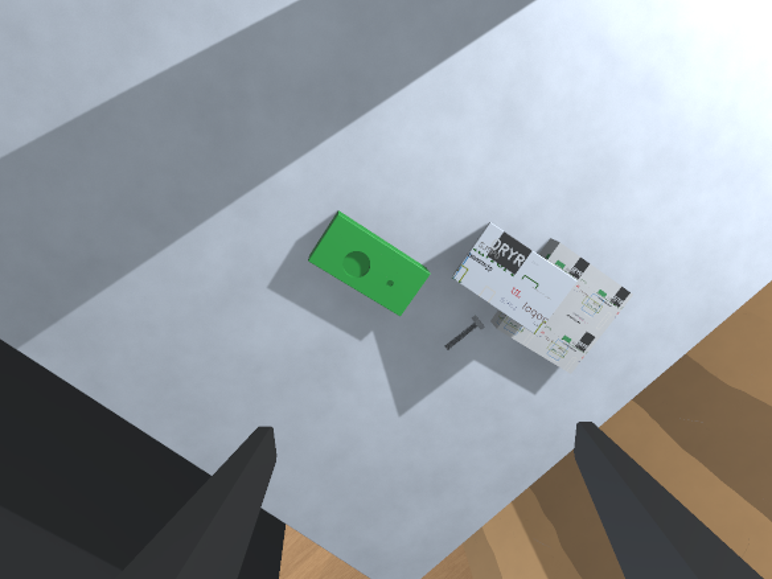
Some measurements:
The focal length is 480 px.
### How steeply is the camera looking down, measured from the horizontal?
71°

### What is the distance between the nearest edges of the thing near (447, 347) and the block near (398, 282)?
5.6 cm

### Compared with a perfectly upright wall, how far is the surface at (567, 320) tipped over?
90°

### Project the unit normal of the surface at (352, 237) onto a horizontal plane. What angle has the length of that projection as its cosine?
90°

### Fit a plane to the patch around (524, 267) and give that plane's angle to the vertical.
71°

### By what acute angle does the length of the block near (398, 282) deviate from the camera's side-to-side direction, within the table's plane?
34°

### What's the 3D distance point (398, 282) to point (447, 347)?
8.4 cm

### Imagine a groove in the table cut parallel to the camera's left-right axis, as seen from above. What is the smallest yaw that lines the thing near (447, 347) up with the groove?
40°

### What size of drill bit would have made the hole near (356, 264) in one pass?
2.3 cm

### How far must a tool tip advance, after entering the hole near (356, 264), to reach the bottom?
0.5 cm

